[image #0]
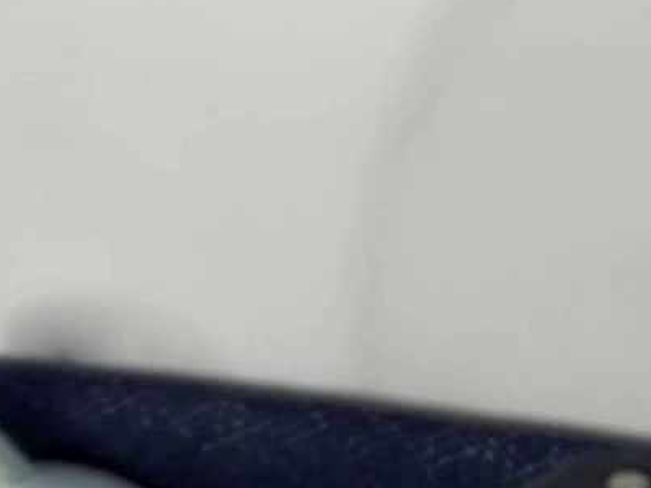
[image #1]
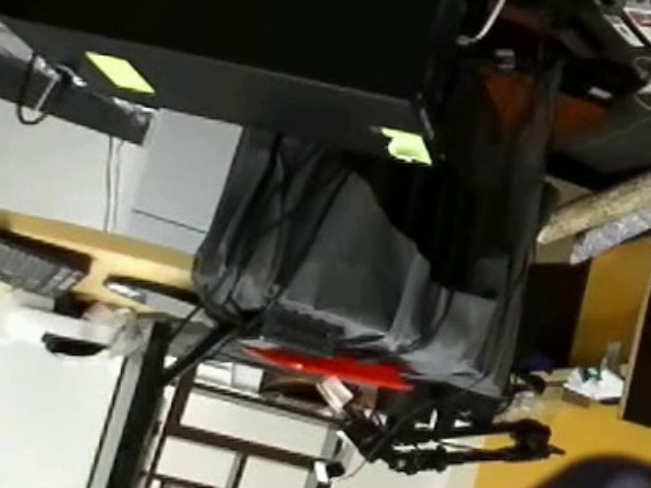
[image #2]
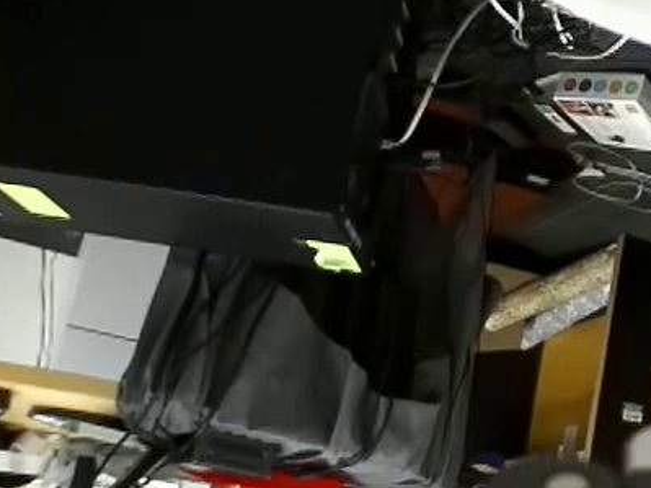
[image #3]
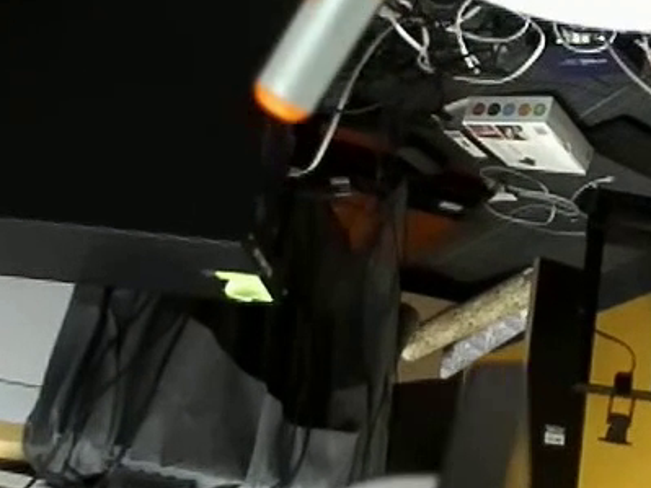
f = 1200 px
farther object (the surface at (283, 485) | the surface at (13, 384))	the surface at (13, 384)
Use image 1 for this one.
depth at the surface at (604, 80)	2425 mm
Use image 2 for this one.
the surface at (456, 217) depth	2308 mm
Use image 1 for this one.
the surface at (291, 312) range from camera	1700 mm
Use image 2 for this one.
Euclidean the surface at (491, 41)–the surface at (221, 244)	584 mm
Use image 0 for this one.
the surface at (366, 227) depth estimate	252 mm
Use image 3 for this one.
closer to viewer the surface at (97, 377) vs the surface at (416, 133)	the surface at (97, 377)
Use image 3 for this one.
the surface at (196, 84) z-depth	1546 mm
